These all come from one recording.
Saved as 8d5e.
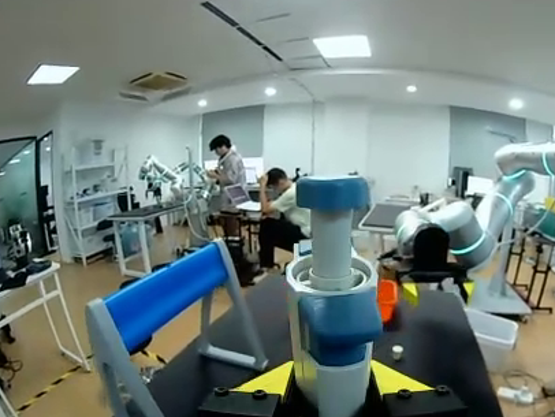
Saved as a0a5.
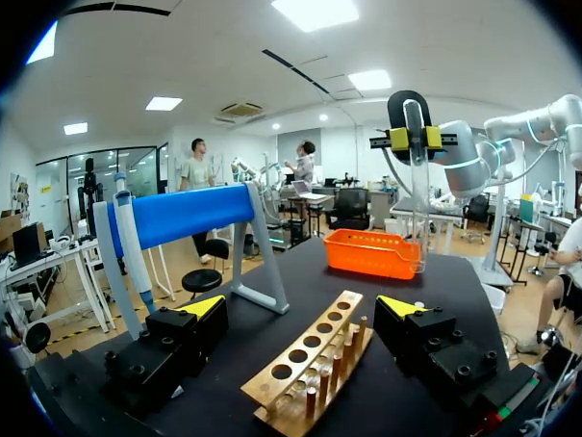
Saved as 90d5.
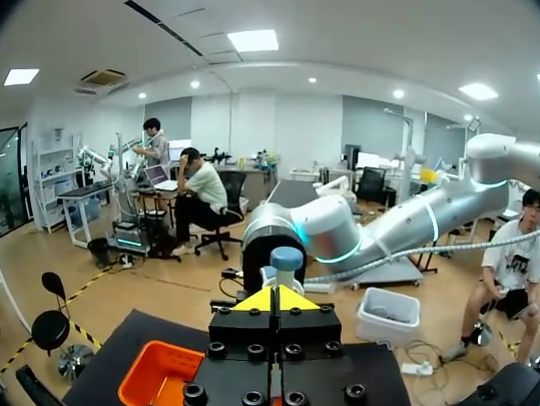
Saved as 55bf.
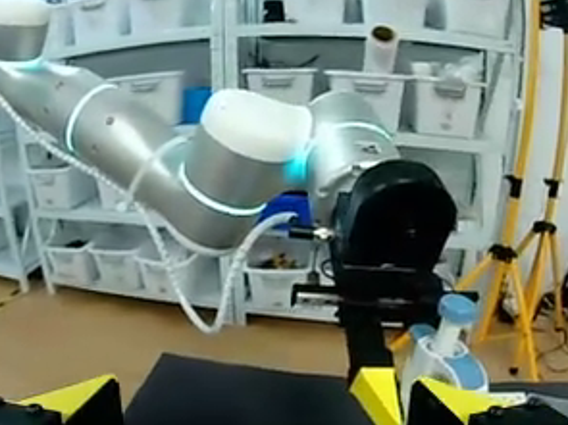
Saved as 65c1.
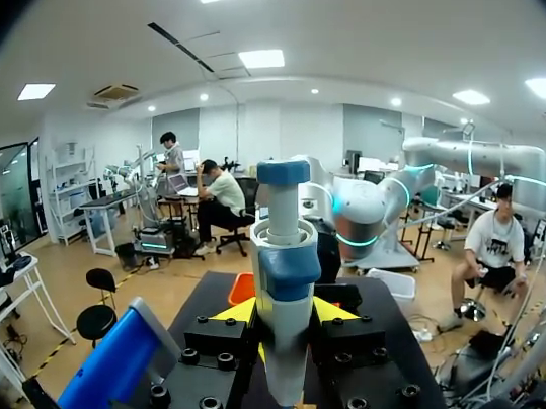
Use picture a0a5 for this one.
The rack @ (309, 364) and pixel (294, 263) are 47 centimeters apart.
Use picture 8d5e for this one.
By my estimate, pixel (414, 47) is 270 centimeters from the camera.
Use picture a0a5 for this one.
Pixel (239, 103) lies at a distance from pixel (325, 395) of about 431 centimeters.
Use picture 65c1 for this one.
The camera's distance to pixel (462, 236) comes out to 280 centimeters.
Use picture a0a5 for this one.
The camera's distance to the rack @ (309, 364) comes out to 18 centimeters.
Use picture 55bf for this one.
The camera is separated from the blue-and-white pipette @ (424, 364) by 18 centimeters.
